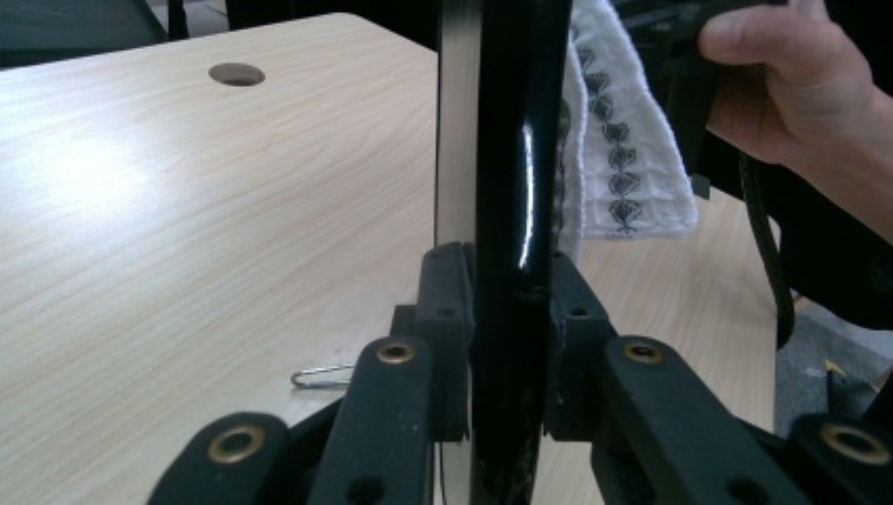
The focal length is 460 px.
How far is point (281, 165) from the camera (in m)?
0.355
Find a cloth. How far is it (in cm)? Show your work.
Location: (624, 194)
Edge pixels: (626, 32), (626, 238)
Span in the image = 238 - 32 = 206 px
Real span: about 7.7 cm
Distance = focal length * real span / span in the image = 460 * 7.7 / 206 = 17.2 cm
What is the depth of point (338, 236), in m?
0.313
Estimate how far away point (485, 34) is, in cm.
6.8
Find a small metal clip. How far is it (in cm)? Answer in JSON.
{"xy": [321, 384], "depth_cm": 23.3}
